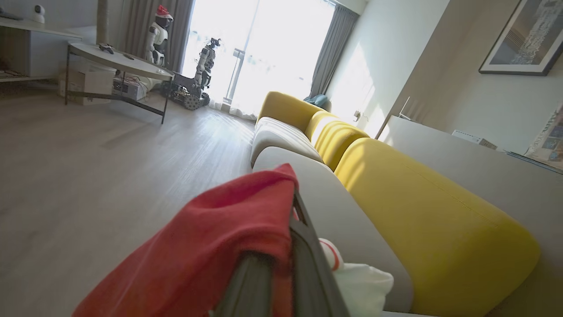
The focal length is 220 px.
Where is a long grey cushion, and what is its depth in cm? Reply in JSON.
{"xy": [343, 225], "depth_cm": 88.9}
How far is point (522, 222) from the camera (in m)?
0.762
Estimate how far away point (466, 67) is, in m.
1.634
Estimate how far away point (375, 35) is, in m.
2.730
